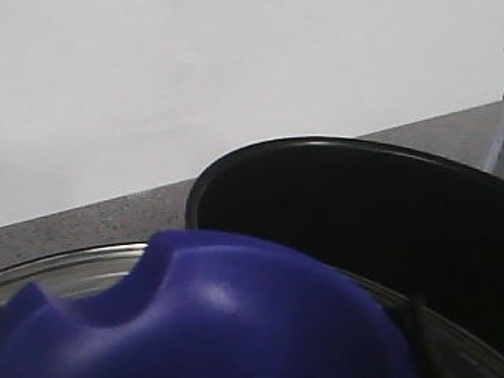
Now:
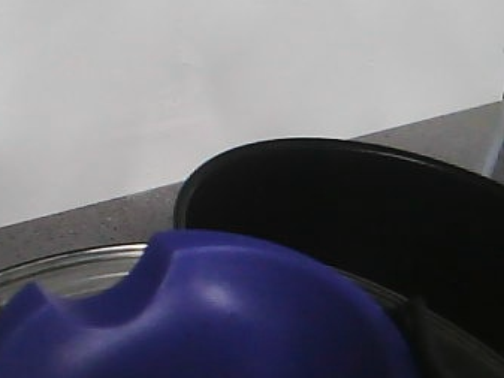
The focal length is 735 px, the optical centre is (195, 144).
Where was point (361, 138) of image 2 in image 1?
[365, 136]
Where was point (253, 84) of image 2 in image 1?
[253, 84]
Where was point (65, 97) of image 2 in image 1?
[65, 97]
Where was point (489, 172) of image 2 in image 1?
[491, 170]
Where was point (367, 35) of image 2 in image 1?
[367, 35]
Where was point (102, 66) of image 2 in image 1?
[102, 66]
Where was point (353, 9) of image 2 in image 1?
[353, 9]
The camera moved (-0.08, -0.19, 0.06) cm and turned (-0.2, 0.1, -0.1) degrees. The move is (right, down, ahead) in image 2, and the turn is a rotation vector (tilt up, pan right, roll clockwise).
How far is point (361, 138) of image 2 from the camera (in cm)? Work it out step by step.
Same point in image 1: (365, 136)
Lens distortion: small
With the camera's turn undone = (365, 136) rotated by (0.2, -0.1, 0.1) degrees = (364, 134)
Parallax in y = 134 − 138 = -4 px, too small to triangulate
Depth by eye ≈ 68.0 cm
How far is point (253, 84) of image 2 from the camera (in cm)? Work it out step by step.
Same point in image 1: (253, 84)
Lens distortion: small
With the camera's turn undone = (253, 84) rotated by (0.2, -0.1, 0.1) degrees = (252, 82)
Parallax in y = 82 − 84 = -2 px, too small to triangulate
Depth by eye ≈ 55.8 cm
